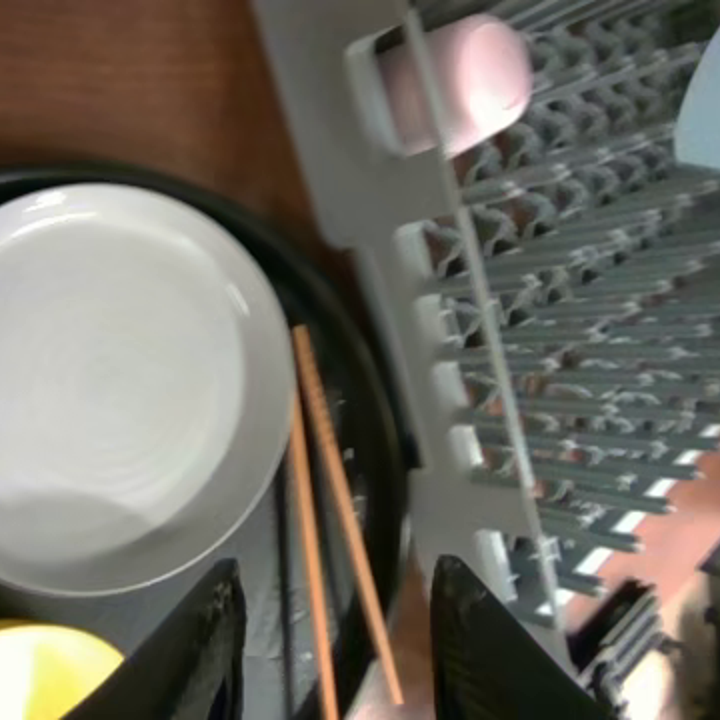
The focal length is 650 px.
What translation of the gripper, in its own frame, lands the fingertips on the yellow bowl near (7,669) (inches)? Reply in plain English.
Measured from the fingertips in the gripper frame, the yellow bowl lies 5.8 inches left, 6.9 inches down and 4.9 inches forward.
